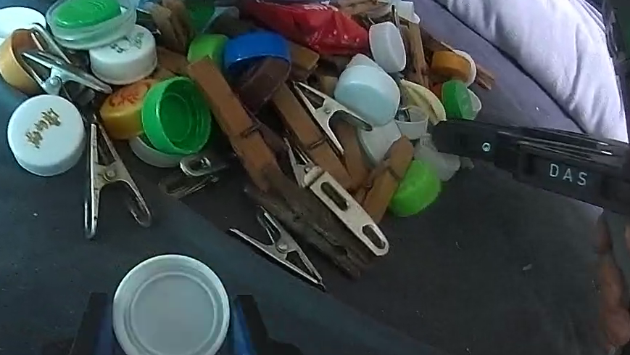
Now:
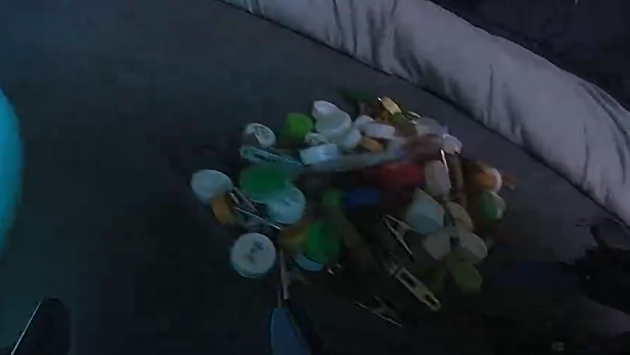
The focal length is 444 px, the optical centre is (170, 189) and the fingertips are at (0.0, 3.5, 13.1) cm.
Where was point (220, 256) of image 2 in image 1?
out of view
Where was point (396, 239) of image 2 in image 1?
[317, 124]
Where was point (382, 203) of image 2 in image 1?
[293, 61]
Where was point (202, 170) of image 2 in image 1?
[6, 8]
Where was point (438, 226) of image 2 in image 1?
[389, 111]
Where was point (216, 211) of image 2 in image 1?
[1, 64]
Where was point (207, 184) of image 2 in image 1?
[4, 26]
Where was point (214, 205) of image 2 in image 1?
out of view
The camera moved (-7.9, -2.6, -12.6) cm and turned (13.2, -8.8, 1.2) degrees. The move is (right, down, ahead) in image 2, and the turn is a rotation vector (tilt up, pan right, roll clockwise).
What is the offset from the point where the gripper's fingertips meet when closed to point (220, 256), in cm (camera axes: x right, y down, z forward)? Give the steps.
Same point in image 1: out of view, so can't triangulate
Estimated depth ≈ 30.4 cm
Right of the camera = (x - centre x) * depth / focal length = (220 - 170) * 30.4 / 444 = 3.4 cm
Down from the camera = (y - centre y) * depth / focal length = (256 - 189) * 30.4 / 444 = 4.6 cm
From the fingertips = (right, down, depth) - fingertips = (3.4, 4.6, 30.4) - (0.0, 3.5, 13.1) = (3.4, 1.1, 17.3) cm
Would the fingertips close on that exact spot? no
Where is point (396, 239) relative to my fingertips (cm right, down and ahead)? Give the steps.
Same point in image 1: (317, 124)
Lens distortion: too large to triangulate
Estimated depth ≈ 31.0 cm
Right of the camera ≈ 17.5 cm
Down from the camera ≈ 3.9 cm
From the fingertips = (right, down, depth) - fingertips = (17.5, 3.9, 31.0) - (0.0, 3.5, 13.1) = (17.5, 0.4, 17.9) cm
Would the fingertips close on that exact spot? no
